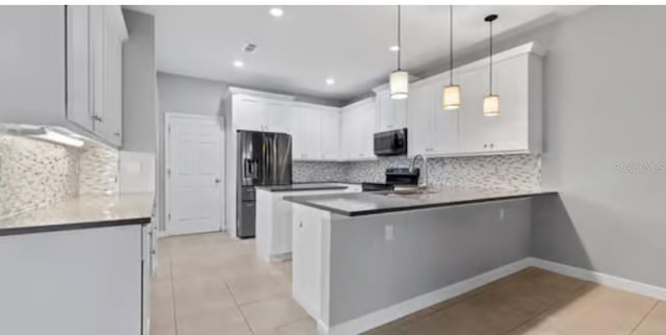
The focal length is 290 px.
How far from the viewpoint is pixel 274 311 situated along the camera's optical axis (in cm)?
238

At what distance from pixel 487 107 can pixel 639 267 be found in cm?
198

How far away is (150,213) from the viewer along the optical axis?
1698 mm

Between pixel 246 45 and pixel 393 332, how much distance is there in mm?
3457

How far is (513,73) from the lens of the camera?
3146 mm

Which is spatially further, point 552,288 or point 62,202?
point 552,288

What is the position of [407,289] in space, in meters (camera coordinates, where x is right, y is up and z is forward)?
(0.59, -0.98, 2.34)

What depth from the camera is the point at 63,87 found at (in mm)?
1226

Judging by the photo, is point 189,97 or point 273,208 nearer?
point 273,208

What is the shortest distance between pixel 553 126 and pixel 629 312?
1.81 m

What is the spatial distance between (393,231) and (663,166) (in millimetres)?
2446

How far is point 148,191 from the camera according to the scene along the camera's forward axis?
3.00m

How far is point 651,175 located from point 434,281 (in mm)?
2149

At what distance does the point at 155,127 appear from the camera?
9.95 ft

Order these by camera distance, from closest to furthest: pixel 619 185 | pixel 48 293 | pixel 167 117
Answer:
pixel 48 293 → pixel 619 185 → pixel 167 117

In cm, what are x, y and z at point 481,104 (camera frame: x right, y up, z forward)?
(173, 73, 343)

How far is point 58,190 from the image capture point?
212 centimetres

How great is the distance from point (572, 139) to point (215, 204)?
5125 mm

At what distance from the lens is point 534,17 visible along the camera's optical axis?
10.1 feet

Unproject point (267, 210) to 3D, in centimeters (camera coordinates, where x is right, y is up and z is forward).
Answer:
(-84, -56, 378)

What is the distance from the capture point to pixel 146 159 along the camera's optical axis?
299cm

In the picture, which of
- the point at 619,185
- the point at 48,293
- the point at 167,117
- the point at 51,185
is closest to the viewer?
the point at 48,293

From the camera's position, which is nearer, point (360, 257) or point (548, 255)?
point (360, 257)
